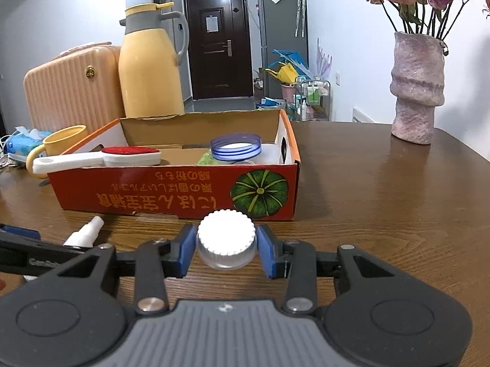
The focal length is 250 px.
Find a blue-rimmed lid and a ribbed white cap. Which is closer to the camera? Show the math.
Blue-rimmed lid: at (236, 147), depth: about 31.9 cm
Ribbed white cap: at (226, 234), depth: about 13.9 cm
Depths: 13.9 < 31.9
Answer: ribbed white cap
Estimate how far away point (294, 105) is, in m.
2.309
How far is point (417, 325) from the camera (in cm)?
3.8
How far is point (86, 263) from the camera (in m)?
0.075
